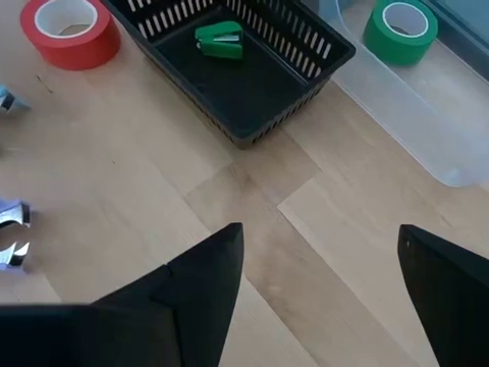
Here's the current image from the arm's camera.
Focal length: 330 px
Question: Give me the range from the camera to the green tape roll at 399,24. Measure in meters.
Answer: I'd say 0.303 meters.

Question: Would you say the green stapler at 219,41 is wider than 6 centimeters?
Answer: No

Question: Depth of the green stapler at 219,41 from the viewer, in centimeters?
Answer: It's roughly 27.2 centimeters from the lens.

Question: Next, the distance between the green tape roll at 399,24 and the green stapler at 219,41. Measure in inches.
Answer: Somewhere around 6.5 inches.

